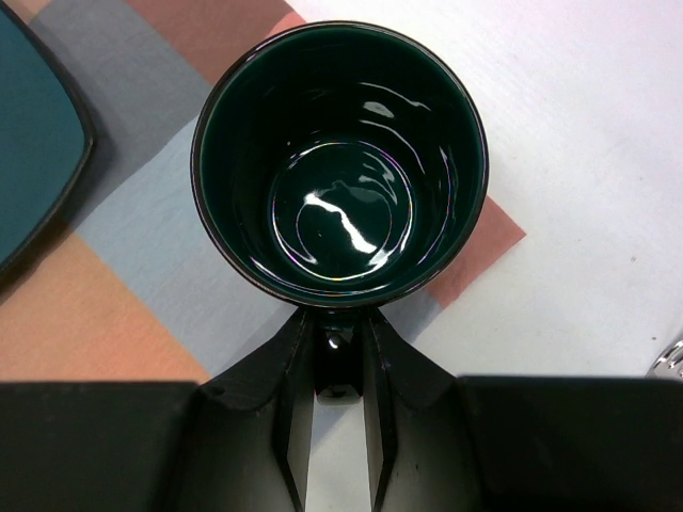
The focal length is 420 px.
measured depth of pixel x=291, y=25: 22 centimetres
measured depth of pixel x=528, y=236: 22 centimetres
Euclidean distance pixel x=291, y=25 to pixel x=175, y=160: 10 centimetres
estimated depth of pixel x=67, y=26: 22 centimetres
pixel x=568, y=371 z distance from camera: 21 centimetres
pixel x=632, y=249 distance from lens: 22 centimetres
